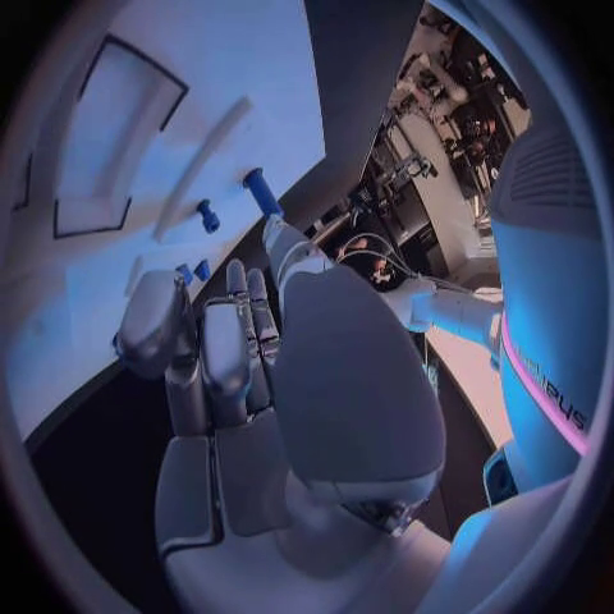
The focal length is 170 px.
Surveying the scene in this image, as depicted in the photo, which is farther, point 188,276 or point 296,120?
point 188,276

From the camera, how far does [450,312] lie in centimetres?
34.3

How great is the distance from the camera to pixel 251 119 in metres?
0.09

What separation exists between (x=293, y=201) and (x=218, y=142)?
0.23 metres

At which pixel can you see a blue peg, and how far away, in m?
[260, 191], 0.134 m

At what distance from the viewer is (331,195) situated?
451mm

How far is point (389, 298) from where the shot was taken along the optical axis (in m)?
0.42

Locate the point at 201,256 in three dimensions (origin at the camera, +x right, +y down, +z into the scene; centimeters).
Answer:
(-12.9, -5.0, 19.1)

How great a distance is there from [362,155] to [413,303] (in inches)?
13.04

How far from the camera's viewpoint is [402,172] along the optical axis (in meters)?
1.14

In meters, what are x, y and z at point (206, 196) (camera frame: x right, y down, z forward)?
(-0.078, -0.071, 0.116)

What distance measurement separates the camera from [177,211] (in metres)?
0.10

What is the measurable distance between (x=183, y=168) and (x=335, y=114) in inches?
6.27

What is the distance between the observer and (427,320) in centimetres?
40.7

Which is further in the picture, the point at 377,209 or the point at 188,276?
the point at 377,209

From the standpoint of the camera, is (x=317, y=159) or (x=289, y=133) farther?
(x=317, y=159)

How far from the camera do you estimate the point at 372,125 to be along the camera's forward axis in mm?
211

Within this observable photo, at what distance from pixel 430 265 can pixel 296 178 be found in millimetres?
3226
